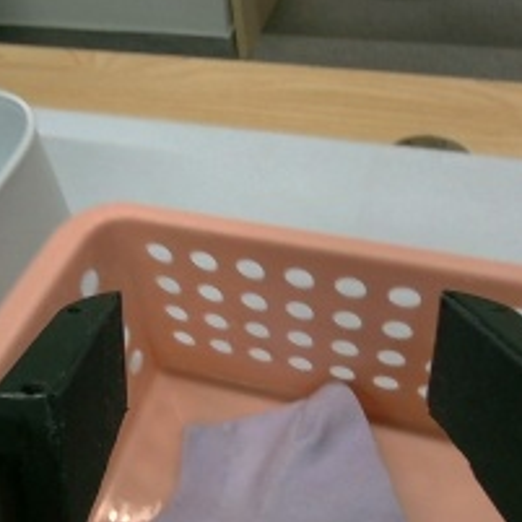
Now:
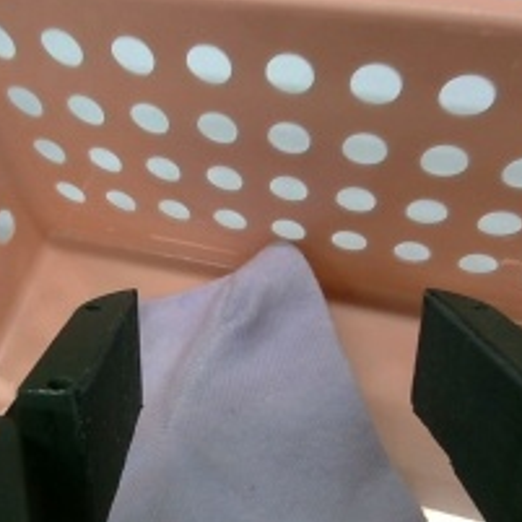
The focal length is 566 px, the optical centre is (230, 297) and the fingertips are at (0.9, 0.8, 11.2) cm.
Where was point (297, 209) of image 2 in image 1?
[349, 360]
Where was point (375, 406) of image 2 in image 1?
[406, 503]
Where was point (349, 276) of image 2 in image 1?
[385, 407]
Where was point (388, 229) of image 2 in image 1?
[414, 377]
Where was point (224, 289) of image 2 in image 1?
[297, 415]
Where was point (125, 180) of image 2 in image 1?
[227, 334]
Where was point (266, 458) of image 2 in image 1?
out of view
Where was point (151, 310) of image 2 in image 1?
[240, 425]
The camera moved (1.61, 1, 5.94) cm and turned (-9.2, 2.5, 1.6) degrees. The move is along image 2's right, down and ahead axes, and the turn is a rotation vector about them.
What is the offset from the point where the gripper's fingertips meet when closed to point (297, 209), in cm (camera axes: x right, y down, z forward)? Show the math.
Match in image 1: (349, 360)
Lens distortion: small
Corrected for the turn = (349, 360) rotated by (9.2, -2.5, -1.6) degrees = (323, 266)
Parallax in y = 266 - 209 = 57 px
Pixels from centre = 266 - 297 = -31 px
Depth = (focal length * move down - pixels from centre * move ahead) / parallax = (566 * 1 - (-31) * 5.94) / 57 = (566 - (-184.14)) / 57 = 750.14 / 57 = 13.2 cm
Right of the camera = (x - centre x) * depth / focal length = (297 - 230) * 13.2 / 566 = 1.6 cm
Down from the camera = (y - centre y) * depth / focal length = (209 - 297) * 13.2 / 566 = -2.1 cm
Offset = (right, down, depth) - fingertips = (1.6, -2.1, 13.2) - (0.9, 0.8, 11.2) = (0.7, -2.9, 2.0) cm
If I closed now, would that point be between the fingertips? no
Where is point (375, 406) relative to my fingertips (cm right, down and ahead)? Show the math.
Match in image 1: (406, 503)
Lens distortion: small
Corrected for the turn = (406, 503) rotated by (9.2, -2.5, -1.6) degrees = (377, 399)
Parallax in y = 399 - 406 = -7 px, too small to triangulate
Depth by eye ~ 13.8 cm
Right of the camera = (x - centre x) * depth / focal length = (375 - 230) * 13.8 / 566 = 3.5 cm
Down from the camera = (y - centre y) * depth / focal length = (406 - 297) * 13.8 / 566 = 2.7 cm
Offset = (right, down, depth) - fingertips = (3.5, 2.7, 13.8) - (0.9, 0.8, 11.2) = (2.6, 1.9, 2.6) cm
If I closed now, would that point be between the fingertips? no
